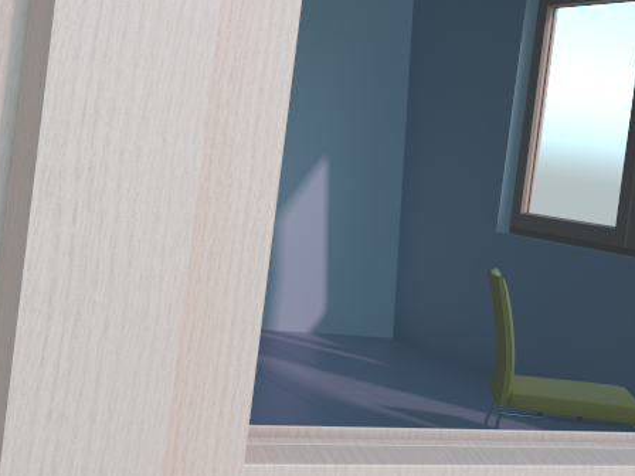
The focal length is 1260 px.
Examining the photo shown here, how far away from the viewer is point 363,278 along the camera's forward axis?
281 inches

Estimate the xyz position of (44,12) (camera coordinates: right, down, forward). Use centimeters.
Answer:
(-11, -9, 51)

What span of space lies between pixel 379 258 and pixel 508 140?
1.22 meters

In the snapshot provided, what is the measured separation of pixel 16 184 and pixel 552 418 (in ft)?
10.5

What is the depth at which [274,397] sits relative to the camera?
5.05m

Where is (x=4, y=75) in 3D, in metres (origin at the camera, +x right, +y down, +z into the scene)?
(-0.13, -0.07, 0.52)

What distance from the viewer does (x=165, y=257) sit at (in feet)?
1.76

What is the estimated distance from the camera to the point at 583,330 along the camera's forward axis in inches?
223

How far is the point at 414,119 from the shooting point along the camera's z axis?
7200 mm

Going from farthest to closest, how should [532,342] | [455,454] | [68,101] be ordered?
1. [532,342]
2. [455,454]
3. [68,101]

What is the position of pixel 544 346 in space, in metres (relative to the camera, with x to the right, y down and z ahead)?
(1.07, 0.51, 5.91)

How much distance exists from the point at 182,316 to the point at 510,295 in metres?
5.75

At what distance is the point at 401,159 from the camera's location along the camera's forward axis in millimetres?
7270

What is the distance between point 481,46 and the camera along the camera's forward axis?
663 centimetres

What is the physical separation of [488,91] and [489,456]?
599 cm

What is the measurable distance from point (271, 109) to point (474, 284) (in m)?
5.99

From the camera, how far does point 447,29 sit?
696 cm

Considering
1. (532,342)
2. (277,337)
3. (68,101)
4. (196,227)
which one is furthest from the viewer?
(277,337)

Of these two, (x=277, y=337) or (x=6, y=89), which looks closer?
(x=6, y=89)

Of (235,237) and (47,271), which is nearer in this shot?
(47,271)

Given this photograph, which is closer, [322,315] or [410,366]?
[410,366]

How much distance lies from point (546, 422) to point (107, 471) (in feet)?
15.9

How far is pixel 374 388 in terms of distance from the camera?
18.1 ft
